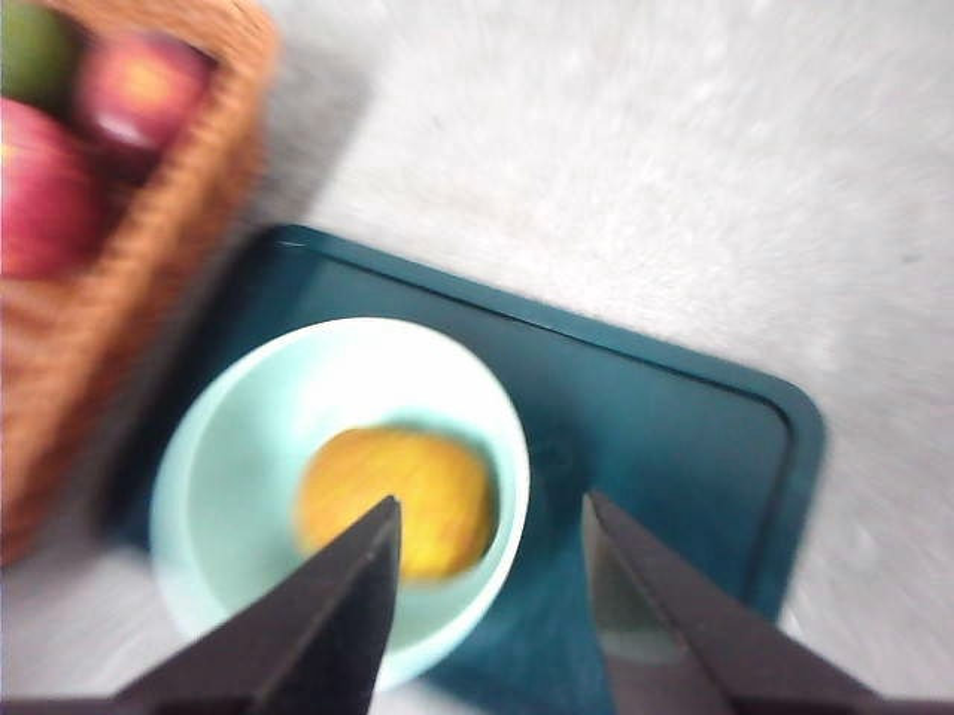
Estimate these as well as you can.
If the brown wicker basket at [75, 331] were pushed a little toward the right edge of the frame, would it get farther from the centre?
no
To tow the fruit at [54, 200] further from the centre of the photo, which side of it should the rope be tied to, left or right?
left
